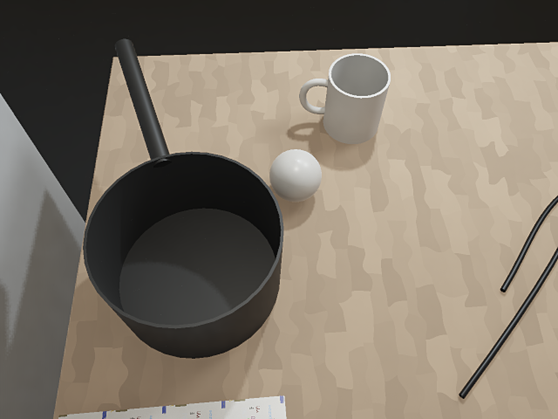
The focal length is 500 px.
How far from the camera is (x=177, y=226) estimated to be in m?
0.635

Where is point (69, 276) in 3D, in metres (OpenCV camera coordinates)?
(-0.473, 0.151, 1.136)

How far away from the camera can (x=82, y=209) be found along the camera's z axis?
1758 millimetres

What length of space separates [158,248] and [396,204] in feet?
1.014

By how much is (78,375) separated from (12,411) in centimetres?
43.1

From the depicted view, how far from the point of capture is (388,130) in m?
0.722

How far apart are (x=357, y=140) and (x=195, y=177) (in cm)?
24.3

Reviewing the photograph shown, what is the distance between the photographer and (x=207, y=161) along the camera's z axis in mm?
566

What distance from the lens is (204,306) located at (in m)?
0.580

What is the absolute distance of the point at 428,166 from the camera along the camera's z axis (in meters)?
0.690

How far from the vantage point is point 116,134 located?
71.6 cm

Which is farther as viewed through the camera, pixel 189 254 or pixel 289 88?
pixel 289 88

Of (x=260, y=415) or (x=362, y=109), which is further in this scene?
(x=362, y=109)

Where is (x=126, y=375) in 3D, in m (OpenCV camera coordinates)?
(-0.165, 0.180, 0.544)

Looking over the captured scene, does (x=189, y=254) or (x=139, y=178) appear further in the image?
(x=189, y=254)

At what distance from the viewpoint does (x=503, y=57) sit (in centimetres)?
80.1

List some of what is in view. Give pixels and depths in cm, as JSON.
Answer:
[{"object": "ball", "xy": [295, 175], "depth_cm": 60.7}, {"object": "pot", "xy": [184, 242], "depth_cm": 62.3}, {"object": "mug", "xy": [349, 109], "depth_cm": 65.2}]

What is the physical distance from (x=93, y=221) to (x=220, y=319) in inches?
6.79
